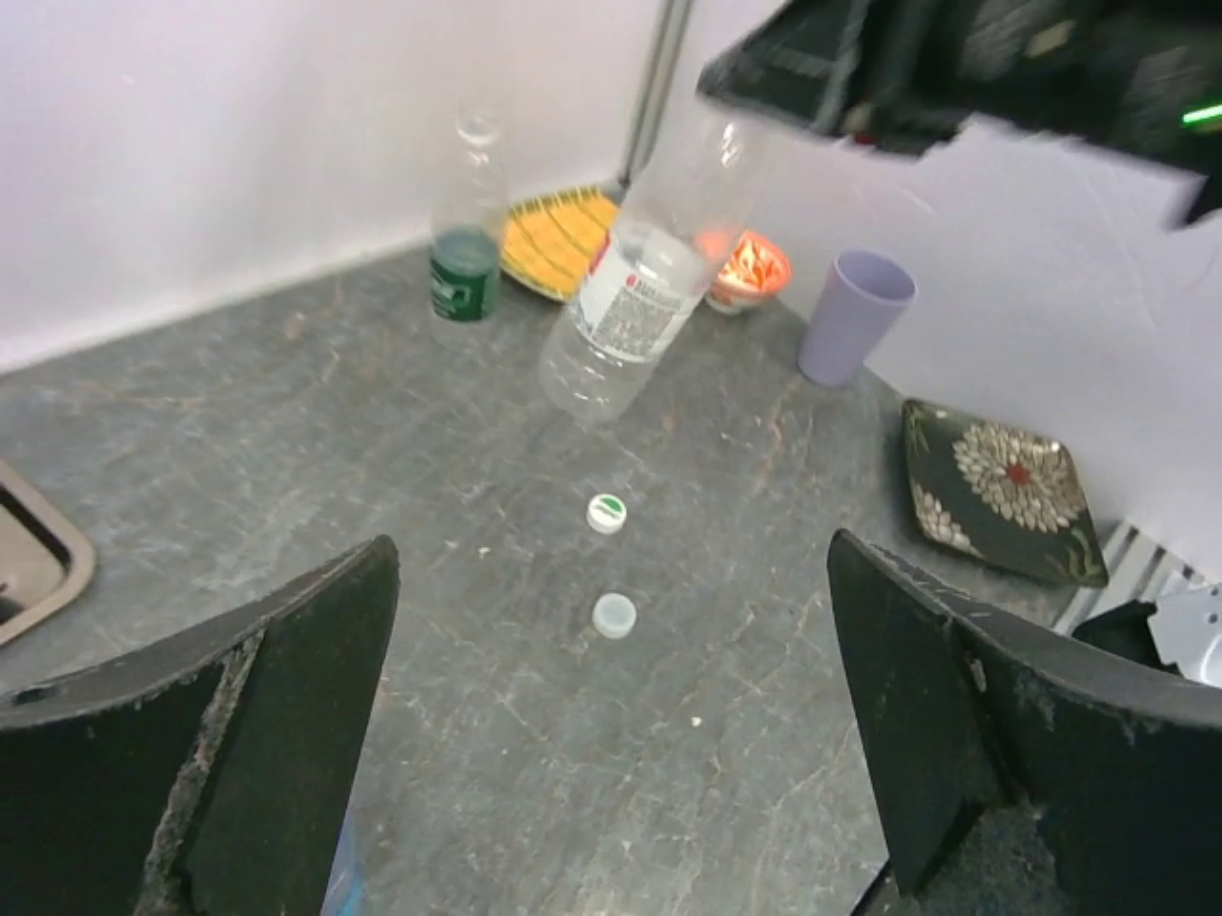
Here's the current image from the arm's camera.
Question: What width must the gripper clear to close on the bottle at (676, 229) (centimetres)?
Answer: It measures about 5.9 cm.

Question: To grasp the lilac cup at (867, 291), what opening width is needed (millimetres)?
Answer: Maybe 71 mm.

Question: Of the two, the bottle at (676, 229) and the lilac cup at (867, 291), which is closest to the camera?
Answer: The closer one is the bottle.

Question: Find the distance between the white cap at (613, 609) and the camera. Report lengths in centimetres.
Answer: 56.7 cm.

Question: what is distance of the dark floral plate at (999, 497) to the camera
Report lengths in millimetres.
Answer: Roughly 742 mm from the viewpoint.

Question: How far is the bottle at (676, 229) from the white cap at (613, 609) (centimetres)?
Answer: Best guess: 30.1 cm.

